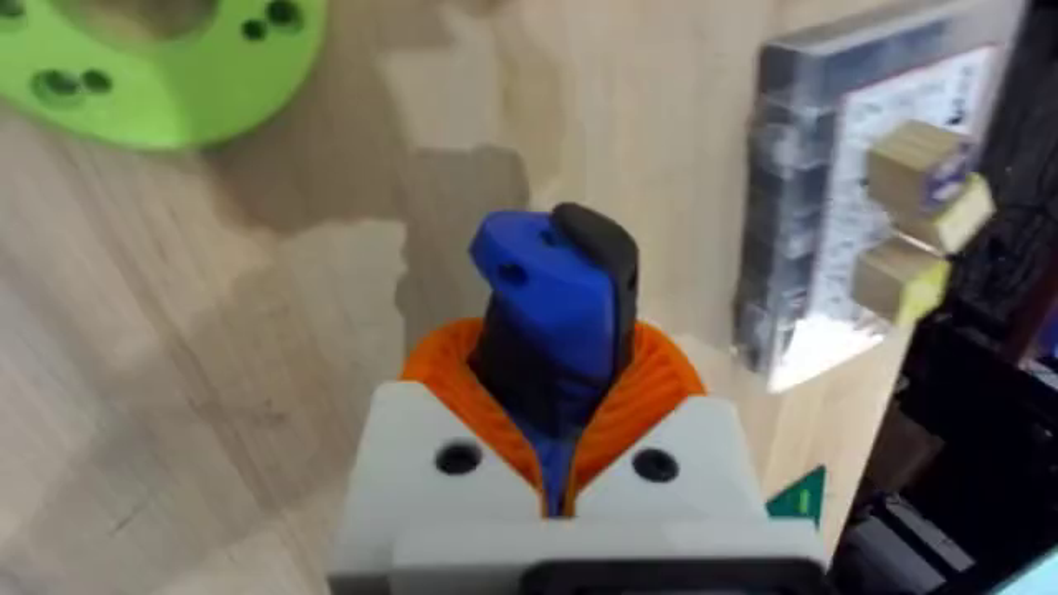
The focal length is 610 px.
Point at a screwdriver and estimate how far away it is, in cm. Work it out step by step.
Pixel: (554, 323)
Edge pixels: (468, 358), (629, 361)
Apparent size = √((629 - 468)² + (361 - 358)²) = 161 px
Actual size ≈ 4.6 cm
Depth = focal length · actual size / apparent size = 610 · 4.6 / 161 = 17.4 cm
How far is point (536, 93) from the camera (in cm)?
22.9
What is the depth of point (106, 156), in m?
0.180
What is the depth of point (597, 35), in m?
0.228
